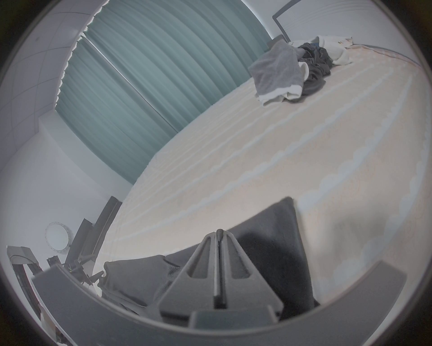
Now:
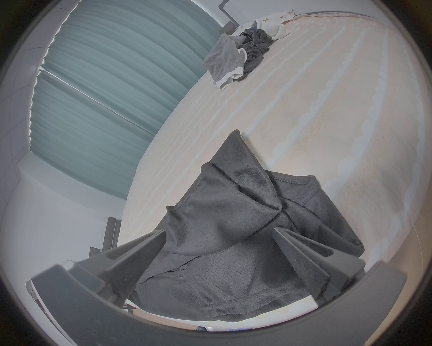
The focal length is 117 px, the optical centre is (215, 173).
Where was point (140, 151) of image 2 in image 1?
[160, 143]
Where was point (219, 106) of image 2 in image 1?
[260, 130]
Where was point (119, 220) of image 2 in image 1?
[120, 202]
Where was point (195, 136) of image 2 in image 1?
[218, 161]
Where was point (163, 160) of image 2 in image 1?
[174, 171]
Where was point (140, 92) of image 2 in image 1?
[174, 85]
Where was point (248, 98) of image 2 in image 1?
[309, 137]
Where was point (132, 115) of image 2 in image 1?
[161, 106]
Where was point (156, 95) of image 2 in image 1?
[189, 92]
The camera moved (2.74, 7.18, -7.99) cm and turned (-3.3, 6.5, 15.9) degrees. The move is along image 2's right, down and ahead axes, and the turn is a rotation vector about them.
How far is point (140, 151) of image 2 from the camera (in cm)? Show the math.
Same point in image 1: (160, 143)
Lens distortion: too large to triangulate
Depth by eye ≈ 161.0 cm
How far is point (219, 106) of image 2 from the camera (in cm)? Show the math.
Same point in image 1: (260, 130)
Lens distortion: too large to triangulate
Depth by eye ≈ 31.4 cm
